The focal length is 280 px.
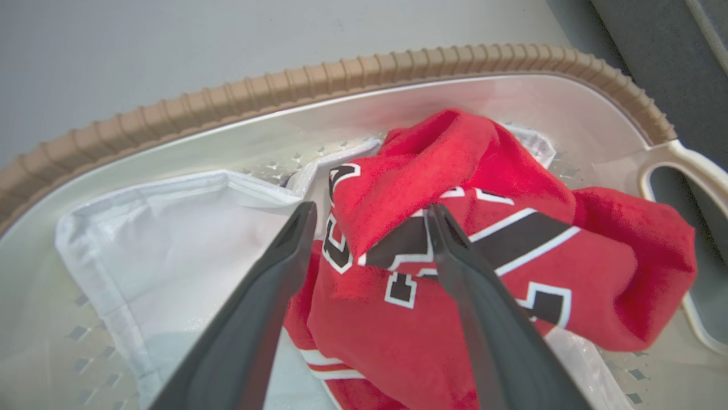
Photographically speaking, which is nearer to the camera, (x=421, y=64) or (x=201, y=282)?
(x=421, y=64)

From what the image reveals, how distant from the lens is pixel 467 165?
113 millimetres

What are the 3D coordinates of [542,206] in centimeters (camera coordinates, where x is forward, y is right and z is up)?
(12.5, 8.1, -0.5)

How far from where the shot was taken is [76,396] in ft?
0.321

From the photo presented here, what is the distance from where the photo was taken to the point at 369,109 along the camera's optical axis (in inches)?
4.60

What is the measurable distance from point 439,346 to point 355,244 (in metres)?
0.065

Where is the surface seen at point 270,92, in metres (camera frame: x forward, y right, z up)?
(0.096, -0.033, 0.036)

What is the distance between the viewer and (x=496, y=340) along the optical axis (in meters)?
0.060

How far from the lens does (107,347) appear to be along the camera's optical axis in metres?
0.115

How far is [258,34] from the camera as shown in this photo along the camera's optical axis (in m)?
0.261

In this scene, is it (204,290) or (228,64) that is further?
(228,64)

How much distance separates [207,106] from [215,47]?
8.28 inches

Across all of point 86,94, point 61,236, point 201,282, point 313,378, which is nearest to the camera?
point 61,236

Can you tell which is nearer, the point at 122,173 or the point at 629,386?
the point at 122,173

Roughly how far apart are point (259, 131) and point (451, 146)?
0.076 meters

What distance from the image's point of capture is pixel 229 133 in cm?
10.0

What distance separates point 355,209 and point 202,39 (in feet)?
0.824

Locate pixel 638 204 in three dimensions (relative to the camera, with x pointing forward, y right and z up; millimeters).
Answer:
(130, 132, -4)

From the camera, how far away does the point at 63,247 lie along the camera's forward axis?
8.8 centimetres

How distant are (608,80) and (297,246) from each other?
15.4 centimetres

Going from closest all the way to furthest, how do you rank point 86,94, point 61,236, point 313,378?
point 61,236, point 313,378, point 86,94

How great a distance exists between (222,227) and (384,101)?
0.095m

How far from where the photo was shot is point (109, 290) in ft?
0.352
